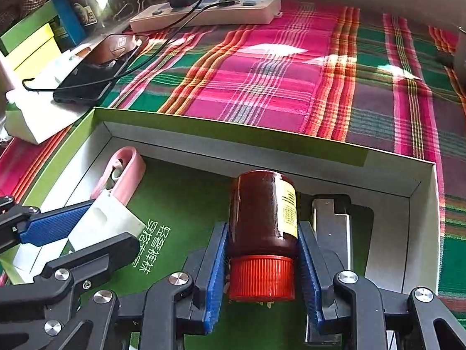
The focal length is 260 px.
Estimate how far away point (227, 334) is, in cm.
10.5
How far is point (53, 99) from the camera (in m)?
0.224
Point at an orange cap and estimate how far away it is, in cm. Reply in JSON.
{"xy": [260, 277], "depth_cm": 9.3}
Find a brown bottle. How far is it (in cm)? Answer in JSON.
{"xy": [262, 249], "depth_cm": 9.9}
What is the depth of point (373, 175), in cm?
13.1
